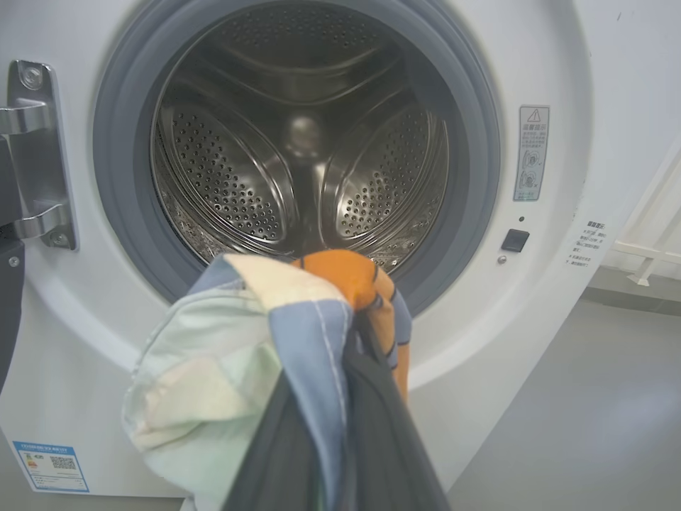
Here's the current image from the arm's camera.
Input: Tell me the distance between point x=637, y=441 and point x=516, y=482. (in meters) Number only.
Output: 0.391
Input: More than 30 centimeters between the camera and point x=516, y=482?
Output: Yep
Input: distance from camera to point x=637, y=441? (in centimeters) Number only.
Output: 77.1
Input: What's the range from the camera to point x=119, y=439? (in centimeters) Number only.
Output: 38.3
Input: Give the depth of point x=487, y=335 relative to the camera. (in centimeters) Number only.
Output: 37.5
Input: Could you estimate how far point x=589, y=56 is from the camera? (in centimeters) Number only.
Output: 24.3
